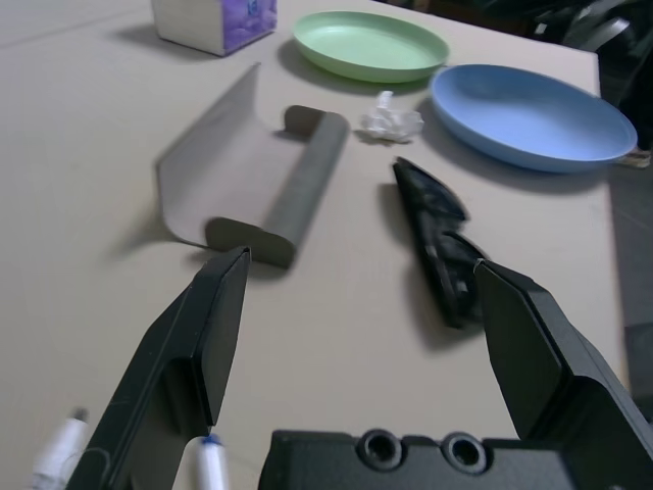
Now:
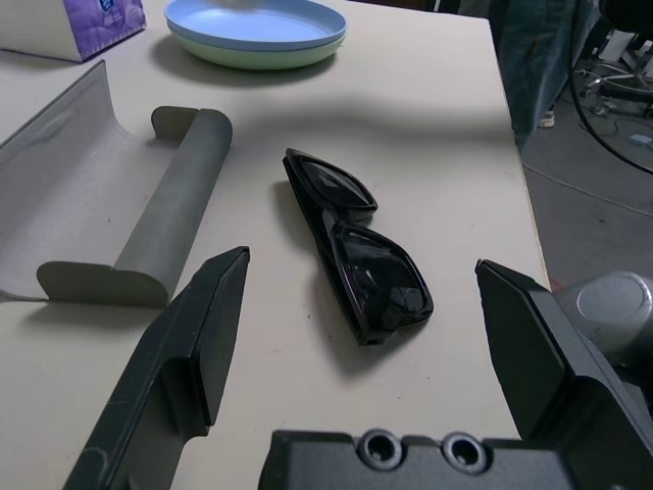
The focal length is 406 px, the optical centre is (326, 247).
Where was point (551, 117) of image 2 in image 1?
[646, 158]
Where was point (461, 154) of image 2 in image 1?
[550, 183]
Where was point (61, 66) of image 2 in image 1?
[207, 59]
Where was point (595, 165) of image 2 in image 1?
out of view
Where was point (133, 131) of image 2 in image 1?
[266, 121]
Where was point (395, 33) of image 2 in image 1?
[498, 59]
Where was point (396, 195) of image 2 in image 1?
[485, 211]
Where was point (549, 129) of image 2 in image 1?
[641, 170]
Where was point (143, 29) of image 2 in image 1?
[272, 31]
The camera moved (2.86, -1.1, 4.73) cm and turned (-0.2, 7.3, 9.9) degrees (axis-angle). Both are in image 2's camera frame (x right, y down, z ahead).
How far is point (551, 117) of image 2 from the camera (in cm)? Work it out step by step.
In image 1: (646, 158)
Lens distortion: small
Corrected for the turn = (646, 158) rotated by (0.2, -7.3, -9.9) degrees = (552, 119)
Parallax in y = 119 - 117 = 2 px, too small to triangulate
Depth by eye ~ 200.3 cm
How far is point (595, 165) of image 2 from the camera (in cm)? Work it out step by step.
In image 1: out of view, so can't triangulate
Depth by eye ~ 174.1 cm
